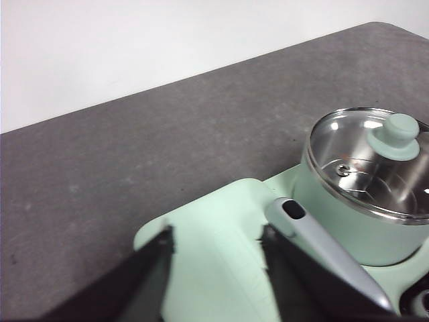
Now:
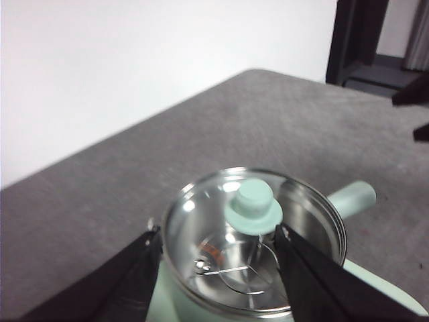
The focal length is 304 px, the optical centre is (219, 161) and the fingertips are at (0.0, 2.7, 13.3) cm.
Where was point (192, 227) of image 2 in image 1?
[330, 143]
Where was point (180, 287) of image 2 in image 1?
[319, 179]
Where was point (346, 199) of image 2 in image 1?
out of view
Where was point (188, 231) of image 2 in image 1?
[326, 145]
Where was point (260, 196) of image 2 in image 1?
[408, 128]
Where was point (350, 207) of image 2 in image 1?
out of view
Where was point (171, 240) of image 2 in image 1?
[312, 146]
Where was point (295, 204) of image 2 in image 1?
[425, 154]
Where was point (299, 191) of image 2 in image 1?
out of view
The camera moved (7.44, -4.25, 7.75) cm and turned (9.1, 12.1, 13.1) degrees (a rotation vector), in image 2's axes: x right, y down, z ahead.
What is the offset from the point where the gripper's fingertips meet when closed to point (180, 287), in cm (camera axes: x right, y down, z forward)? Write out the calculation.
In image 1: (319, 179)
Lens distortion: small
Without the rotation = (319, 179) rotated by (-9.1, -12.1, -13.1) degrees = (260, 211)
Parallax in x = 260 − 180 = 80 px
Pixels from centre = 260 − 219 = 41 px
Depth = (focal length × move right − pixels from centre × move ahead) ÷ parallax = (304 × 7.44 − 41 × 7.75) ÷ 80 = (2261.76 − 317.75) ÷ 80 = 1944.01 ÷ 80 = 24.3 cm
Right of the camera = (x − centre x) × depth ÷ focal length = (180 − 219) × 24.3 ÷ 304 = -3.1 cm
Down from the camera = (y − centre y) × depth ÷ focal length = (287 − 161) × 24.3 ÷ 304 = 10.1 cm
Offset = (right, down, depth) − fingertips = (-3.1, 10.1, 24.3) − (0.0, 2.7, 13.3) = (-3.1, 7.4, 11.0) cm
Between the fingers? no
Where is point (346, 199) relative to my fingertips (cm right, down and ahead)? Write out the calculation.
In image 1: out of view, so can't triangulate
Estimated depth ≈ 33.2 cm
Right of the camera = (x − centre x) × depth ÷ focal length = (346 − 219) × 33.2 ÷ 304 = 13.9 cm
Down from the camera = (y − centre y) × depth ÷ focal length = (199 − 161) × 33.2 ÷ 304 = 4.2 cm
Offset = (right, down, depth) − fingertips = (13.9, 4.2, 33.2) − (0.0, 2.7, 13.3) = (13.9, 1.5, 19.9) cm
Between the fingers? no
